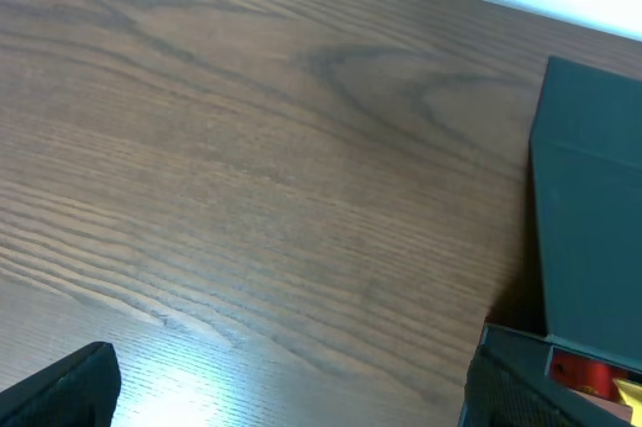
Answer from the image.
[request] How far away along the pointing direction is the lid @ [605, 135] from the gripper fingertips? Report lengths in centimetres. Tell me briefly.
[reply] 27.4cm more.
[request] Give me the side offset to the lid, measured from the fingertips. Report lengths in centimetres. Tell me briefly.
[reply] Should be 27.6cm to the right.
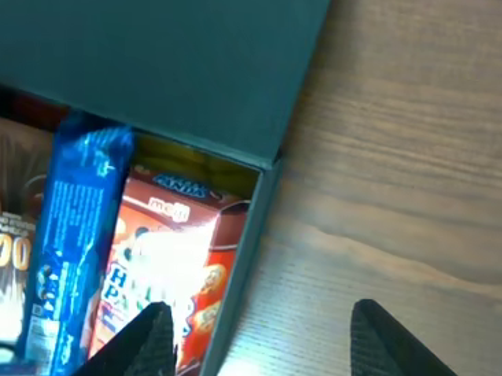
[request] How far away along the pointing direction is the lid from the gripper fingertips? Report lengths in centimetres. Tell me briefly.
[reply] 19.5cm more.
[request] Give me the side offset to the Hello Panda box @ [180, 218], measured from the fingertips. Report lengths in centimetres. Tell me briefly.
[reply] Should be 4.2cm to the left.
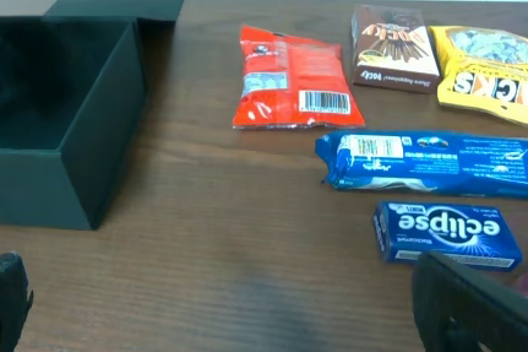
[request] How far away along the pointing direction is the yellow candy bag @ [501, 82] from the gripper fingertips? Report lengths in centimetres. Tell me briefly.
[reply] 27.4cm more.
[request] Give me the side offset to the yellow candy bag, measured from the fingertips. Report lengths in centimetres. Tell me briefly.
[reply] Should be 25.8cm to the right.
